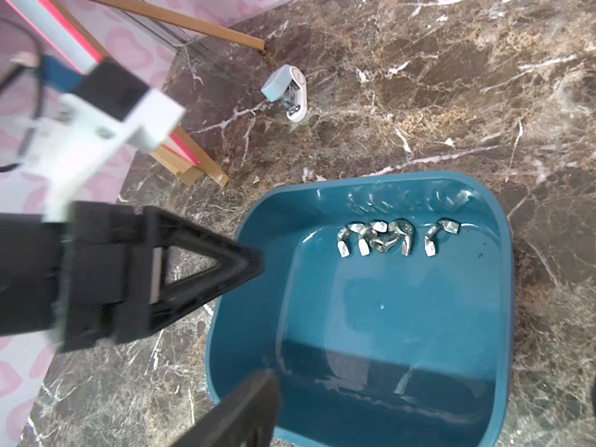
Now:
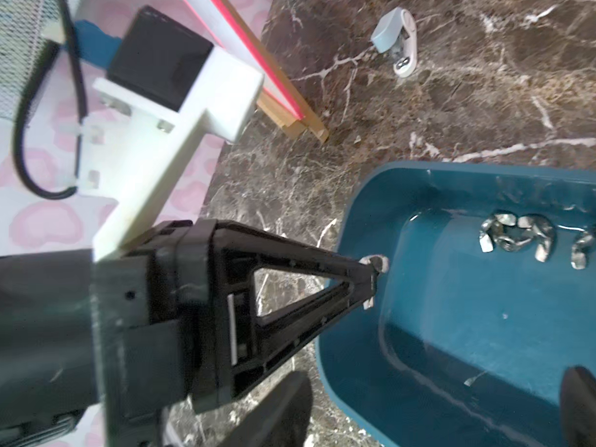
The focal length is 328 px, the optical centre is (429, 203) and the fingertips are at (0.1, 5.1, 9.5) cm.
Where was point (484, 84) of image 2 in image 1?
[361, 123]
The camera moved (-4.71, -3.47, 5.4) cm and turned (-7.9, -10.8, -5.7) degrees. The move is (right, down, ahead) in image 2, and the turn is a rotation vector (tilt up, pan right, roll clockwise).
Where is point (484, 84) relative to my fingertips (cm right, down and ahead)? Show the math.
Match in image 1: (361, 123)
Lens distortion: small
Corrected for the turn = (361, 123) rotated by (7.9, 10.8, 5.7) degrees = (433, 72)
Disparity in x = 433 − 484 = -51 px
Pixels from centre = 433 − 429 = 4 px
Depth = (focal length × move right − pixels from centre × move ahead) ÷ disparity = (328 × (-4.71) − 4 × 5.4) ÷ (-51) = (-1544.88 − 21.6) ÷ (-51) = -1566.48 ÷ (-51) = 30.7 cm
Right of the camera ≈ 5.2 cm
Down from the camera ≈ -10.3 cm
From the fingertips = (right, down, depth) − fingertips = (5.2, -10.3, 30.7) − (0.1, 5.1, 9.5) = (5.1, -15.4, 21.2) cm
Between the fingers? no
